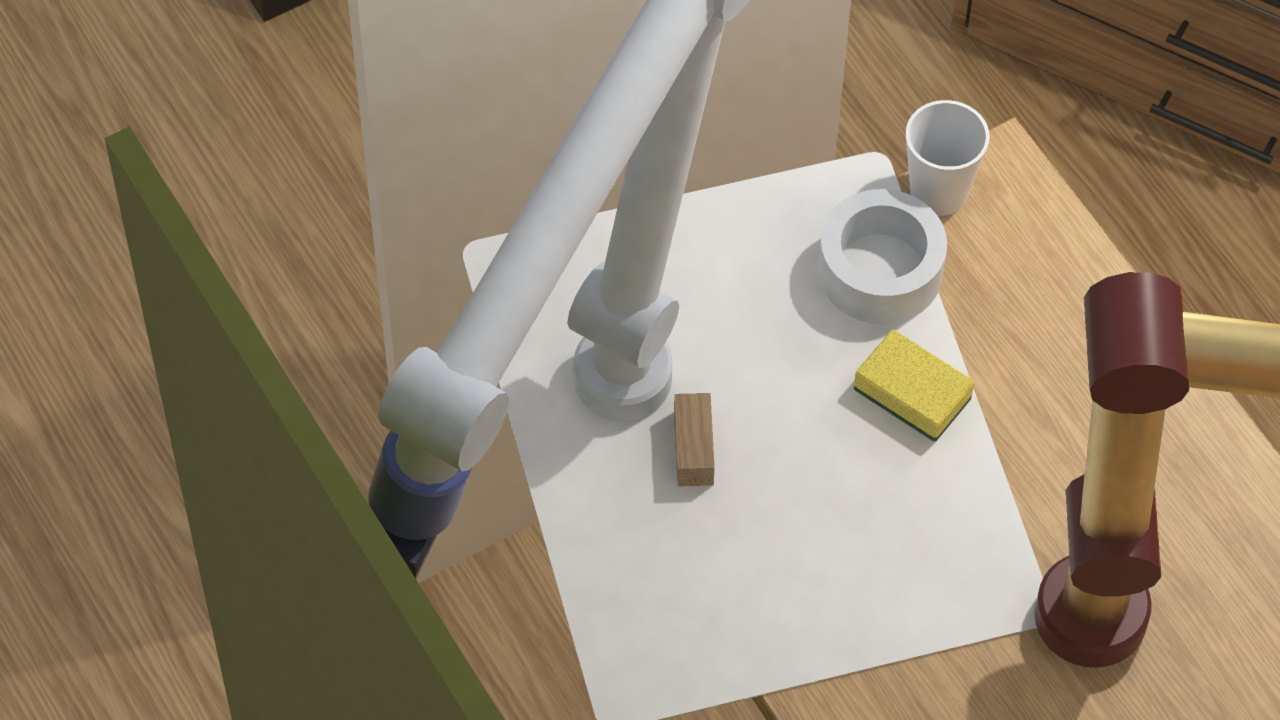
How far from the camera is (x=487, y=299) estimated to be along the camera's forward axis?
257.2 cm

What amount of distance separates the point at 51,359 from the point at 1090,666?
63.44 inches

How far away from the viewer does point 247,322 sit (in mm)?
2422

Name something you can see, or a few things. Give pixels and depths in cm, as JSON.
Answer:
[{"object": "block", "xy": [694, 439], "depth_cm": 300.8}]

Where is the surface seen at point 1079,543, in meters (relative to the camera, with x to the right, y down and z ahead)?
(0.349, 0.146, 2.801)

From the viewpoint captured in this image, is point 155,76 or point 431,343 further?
point 155,76

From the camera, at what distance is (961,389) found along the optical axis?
119.55 inches

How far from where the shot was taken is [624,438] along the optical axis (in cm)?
304.4

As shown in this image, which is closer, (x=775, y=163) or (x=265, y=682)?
(x=265, y=682)

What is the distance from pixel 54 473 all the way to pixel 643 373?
1.223m

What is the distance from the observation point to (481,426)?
8.340 ft

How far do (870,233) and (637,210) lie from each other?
351mm

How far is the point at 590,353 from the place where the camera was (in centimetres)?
304.6

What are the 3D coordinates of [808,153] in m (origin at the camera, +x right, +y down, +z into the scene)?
(0.175, -0.215, 3.676)

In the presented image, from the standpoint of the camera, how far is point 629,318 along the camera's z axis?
2943mm

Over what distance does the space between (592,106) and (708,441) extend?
460mm

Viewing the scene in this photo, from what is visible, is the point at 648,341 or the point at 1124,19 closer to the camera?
the point at 648,341

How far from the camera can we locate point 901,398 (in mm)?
3032
